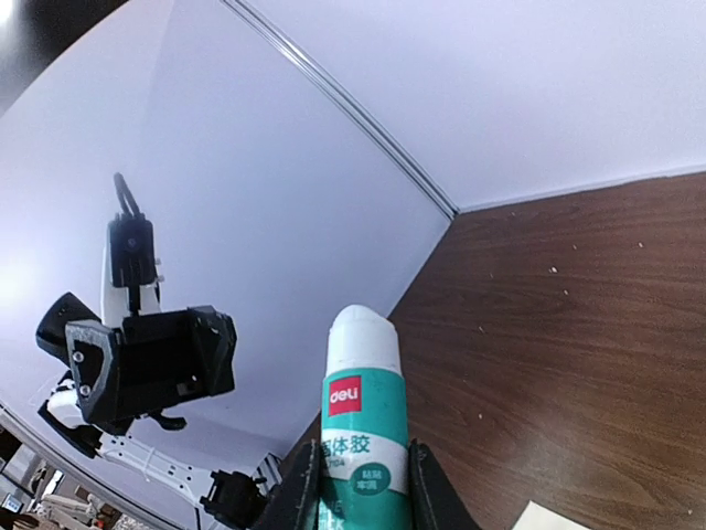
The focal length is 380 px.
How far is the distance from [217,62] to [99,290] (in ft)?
1.763

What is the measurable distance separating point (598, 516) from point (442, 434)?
242 millimetres

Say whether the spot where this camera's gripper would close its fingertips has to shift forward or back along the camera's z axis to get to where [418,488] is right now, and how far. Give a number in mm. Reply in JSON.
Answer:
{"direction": "back", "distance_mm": 24}

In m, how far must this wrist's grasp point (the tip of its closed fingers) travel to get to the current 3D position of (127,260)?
0.228

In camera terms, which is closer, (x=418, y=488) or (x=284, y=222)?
(x=418, y=488)

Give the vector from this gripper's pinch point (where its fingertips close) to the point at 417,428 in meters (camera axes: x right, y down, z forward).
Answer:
(0.083, 0.182, 0.401)

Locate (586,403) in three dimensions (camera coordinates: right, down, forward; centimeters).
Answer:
(24.0, 14.8, 32.5)

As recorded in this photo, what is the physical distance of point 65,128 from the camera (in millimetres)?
563

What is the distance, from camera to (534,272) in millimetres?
533

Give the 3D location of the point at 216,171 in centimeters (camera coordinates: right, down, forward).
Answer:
(-28.5, -18.3, 70.6)

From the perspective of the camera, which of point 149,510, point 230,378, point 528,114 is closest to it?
point 230,378

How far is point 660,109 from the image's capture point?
374 millimetres

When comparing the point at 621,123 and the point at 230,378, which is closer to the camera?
the point at 230,378

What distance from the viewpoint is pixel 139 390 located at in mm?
208

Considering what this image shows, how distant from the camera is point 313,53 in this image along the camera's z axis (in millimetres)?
768

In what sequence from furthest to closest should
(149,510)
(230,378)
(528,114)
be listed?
(149,510)
(528,114)
(230,378)

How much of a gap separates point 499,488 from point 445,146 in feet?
2.152

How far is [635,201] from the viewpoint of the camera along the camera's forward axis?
1.445 ft

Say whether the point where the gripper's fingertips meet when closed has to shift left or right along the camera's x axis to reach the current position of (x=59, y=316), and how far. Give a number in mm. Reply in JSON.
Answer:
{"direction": "left", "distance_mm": 258}

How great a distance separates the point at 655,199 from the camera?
40.9 cm

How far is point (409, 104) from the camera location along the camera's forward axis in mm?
729

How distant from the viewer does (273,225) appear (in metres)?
0.754

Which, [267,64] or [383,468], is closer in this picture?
[383,468]

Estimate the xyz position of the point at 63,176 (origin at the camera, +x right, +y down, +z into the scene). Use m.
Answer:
(-0.581, -0.170, 0.567)

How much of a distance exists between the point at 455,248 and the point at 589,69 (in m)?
0.451

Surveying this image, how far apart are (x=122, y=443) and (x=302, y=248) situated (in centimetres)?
51.3

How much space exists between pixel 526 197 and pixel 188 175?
0.677 meters
